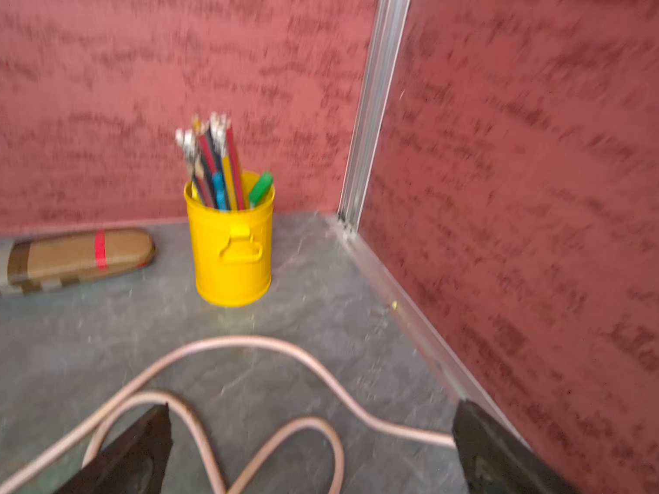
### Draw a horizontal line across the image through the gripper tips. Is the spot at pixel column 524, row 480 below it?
yes

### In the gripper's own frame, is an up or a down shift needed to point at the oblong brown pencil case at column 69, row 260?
down

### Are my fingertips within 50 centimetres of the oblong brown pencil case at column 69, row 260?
yes

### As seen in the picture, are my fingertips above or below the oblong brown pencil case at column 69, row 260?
below

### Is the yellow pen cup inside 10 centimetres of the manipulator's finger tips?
no

